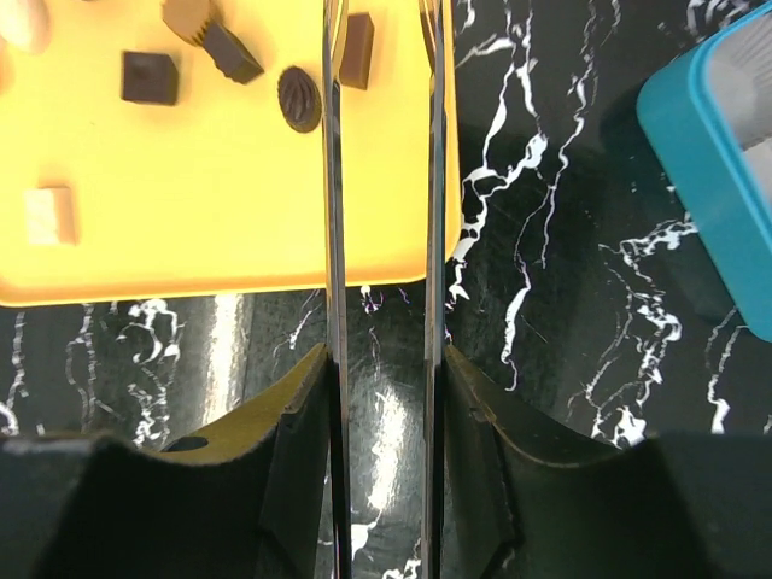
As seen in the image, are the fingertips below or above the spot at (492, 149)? Below.
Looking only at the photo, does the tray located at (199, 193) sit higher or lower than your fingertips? Higher.
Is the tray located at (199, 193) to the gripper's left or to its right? Left.
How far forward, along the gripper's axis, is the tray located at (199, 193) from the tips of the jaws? 150 mm.
